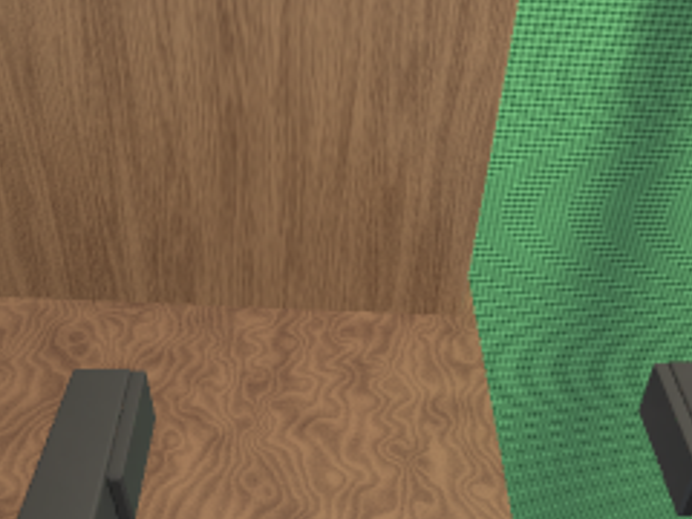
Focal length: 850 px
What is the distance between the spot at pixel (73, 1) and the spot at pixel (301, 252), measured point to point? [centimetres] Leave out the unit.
21.8
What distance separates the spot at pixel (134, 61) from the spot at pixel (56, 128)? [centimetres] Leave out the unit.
7.1
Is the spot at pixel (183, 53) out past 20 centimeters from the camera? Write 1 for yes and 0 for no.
1
